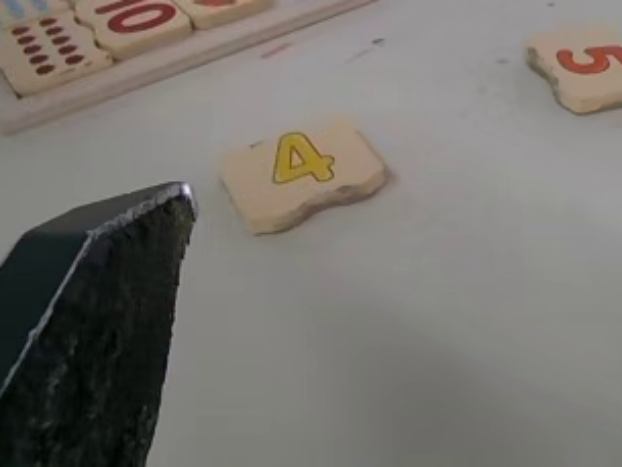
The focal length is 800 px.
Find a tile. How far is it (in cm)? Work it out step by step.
Position in the image: (280, 180)
Edge pixels: (232, 201), (370, 145)
Size in the image = √((370 - 232)² + (201 - 145)²) = 149 px
True size ≈ 3.7 cm
Depth = focal length · true size / size in the image = 800 · 3.7 / 149 = 19.9 cm
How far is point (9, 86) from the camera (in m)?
0.227
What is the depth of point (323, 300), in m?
0.167
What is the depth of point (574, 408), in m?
0.145
